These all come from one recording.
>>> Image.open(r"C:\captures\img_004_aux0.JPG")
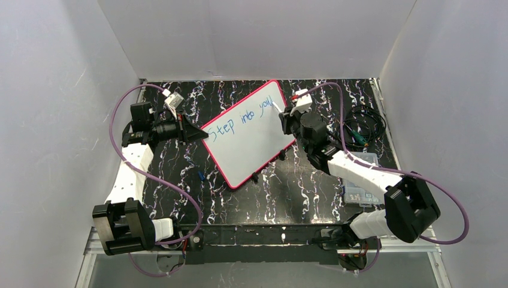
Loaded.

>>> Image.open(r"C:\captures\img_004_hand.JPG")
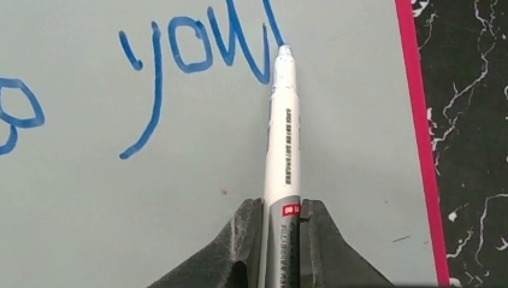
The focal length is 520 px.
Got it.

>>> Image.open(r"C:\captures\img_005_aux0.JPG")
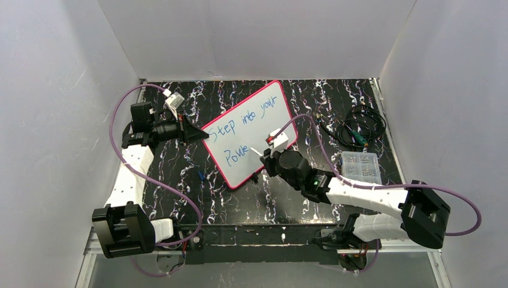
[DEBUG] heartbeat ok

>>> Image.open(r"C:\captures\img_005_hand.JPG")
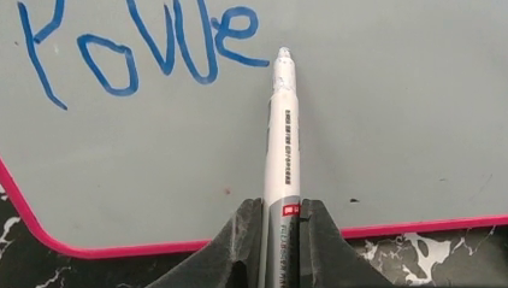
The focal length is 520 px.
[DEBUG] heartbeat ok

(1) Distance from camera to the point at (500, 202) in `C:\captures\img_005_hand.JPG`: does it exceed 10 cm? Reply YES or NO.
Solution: YES
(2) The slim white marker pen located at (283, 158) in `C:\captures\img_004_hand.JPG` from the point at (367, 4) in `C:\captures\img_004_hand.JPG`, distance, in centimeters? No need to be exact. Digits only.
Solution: 7
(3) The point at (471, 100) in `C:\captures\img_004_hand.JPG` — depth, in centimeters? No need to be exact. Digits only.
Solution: 39
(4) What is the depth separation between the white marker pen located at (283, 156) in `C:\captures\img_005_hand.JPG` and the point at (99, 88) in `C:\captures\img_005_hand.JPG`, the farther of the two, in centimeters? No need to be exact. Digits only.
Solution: 6
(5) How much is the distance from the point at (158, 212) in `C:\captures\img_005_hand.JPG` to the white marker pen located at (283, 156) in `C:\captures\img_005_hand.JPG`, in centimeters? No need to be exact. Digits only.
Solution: 12
